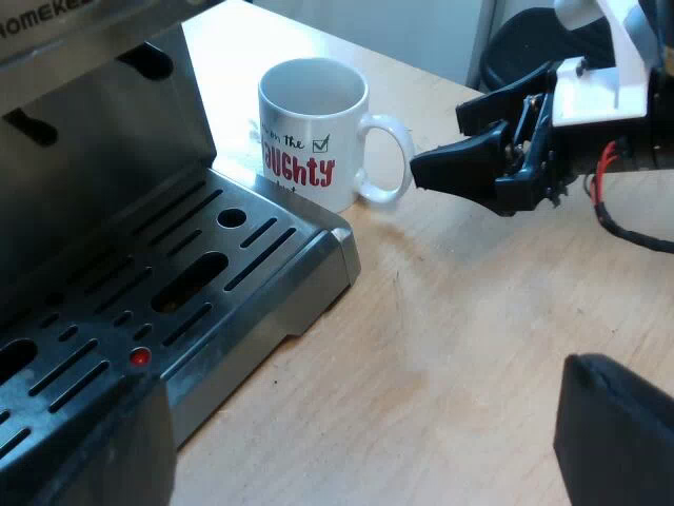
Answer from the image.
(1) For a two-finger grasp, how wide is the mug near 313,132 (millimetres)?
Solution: Roughly 107 millimetres.
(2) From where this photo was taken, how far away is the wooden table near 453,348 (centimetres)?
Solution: Roughly 42.4 centimetres.
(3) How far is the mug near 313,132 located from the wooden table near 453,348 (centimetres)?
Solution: Roughly 17.5 centimetres.
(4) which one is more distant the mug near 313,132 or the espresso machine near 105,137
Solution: The mug.
